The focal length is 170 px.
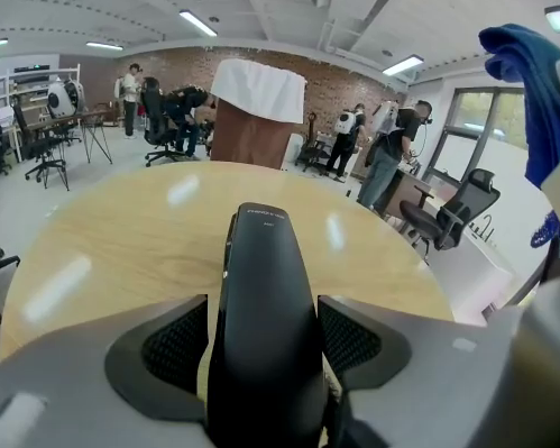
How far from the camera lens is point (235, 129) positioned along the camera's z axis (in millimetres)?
727

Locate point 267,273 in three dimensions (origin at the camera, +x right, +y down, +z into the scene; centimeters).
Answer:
(-0.8, 3.4, 11.4)

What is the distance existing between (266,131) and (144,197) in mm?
697

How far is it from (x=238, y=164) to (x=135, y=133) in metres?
4.500

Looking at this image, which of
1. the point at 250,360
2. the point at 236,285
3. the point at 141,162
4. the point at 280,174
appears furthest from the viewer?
the point at 141,162

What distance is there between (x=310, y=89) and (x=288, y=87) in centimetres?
346.1

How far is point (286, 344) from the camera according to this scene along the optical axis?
8.5cm

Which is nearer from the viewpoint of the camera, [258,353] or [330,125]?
[258,353]

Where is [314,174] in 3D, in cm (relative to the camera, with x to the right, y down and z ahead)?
(67.5, -94.1, 316.2)

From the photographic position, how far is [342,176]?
345.9 cm

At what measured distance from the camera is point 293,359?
0.078 meters

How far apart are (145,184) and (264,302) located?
11.74 inches

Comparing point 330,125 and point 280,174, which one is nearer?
point 280,174

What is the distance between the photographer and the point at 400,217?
1966 millimetres

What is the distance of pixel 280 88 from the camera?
0.628 metres

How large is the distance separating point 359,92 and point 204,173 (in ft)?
14.445

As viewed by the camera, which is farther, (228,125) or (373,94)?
(373,94)

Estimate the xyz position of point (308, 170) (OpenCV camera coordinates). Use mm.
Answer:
(569, -1070, 3282)

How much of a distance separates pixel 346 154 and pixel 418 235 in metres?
2.190

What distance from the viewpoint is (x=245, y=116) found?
0.690m

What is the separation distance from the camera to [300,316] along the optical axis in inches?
3.97

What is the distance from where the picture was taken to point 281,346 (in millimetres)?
83

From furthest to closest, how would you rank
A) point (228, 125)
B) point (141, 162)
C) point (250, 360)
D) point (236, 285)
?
point (141, 162) > point (228, 125) > point (236, 285) > point (250, 360)
